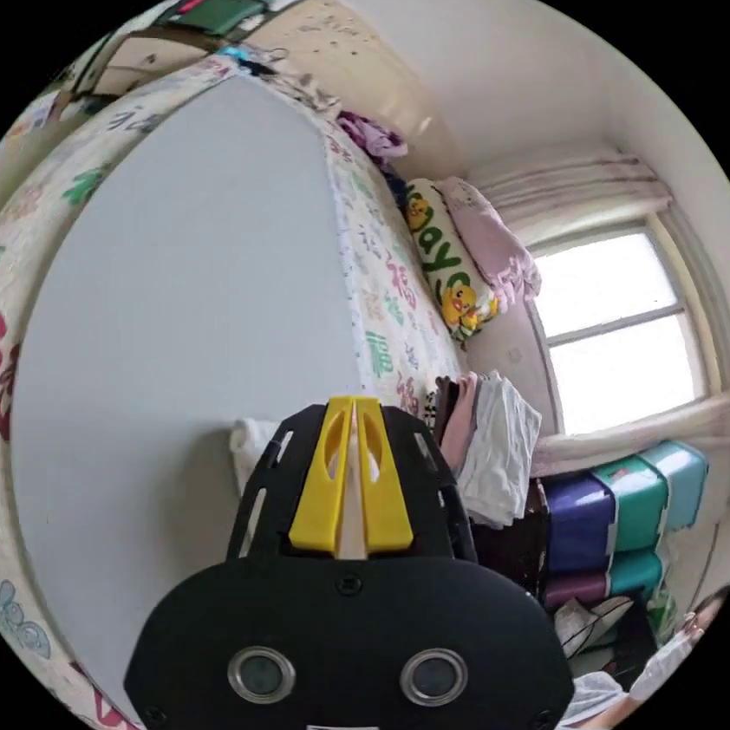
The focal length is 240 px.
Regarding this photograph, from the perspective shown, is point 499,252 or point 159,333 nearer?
point 159,333

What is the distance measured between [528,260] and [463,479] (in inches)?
44.02

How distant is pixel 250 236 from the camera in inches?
12.57

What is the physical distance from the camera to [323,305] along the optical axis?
417 mm

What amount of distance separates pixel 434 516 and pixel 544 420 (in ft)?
5.989

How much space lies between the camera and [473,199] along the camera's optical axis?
3.823 feet

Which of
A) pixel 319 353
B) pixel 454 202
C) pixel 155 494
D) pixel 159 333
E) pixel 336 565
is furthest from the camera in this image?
pixel 454 202

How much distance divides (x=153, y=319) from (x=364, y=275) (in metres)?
0.531

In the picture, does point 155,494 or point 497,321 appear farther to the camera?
point 497,321

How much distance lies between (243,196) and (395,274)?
2.022 ft

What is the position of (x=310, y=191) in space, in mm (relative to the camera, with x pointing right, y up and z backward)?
(-130, 444, -525)

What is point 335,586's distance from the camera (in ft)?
0.130

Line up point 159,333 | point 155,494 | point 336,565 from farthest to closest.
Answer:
point 159,333 > point 155,494 > point 336,565

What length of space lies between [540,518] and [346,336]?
1174 millimetres

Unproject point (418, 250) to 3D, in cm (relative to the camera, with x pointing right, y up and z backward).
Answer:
(31.7, 67.8, -135.2)

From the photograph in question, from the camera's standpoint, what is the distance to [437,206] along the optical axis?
4.207ft

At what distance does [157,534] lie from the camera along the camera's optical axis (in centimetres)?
11.9

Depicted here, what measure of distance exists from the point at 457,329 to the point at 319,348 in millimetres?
1315

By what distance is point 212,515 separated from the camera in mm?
166

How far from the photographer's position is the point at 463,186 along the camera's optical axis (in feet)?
4.016

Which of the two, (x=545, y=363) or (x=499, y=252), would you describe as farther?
(x=545, y=363)

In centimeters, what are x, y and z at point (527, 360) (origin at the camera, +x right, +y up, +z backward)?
(114.4, 6.0, -150.5)

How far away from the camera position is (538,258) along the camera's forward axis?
172.2 cm
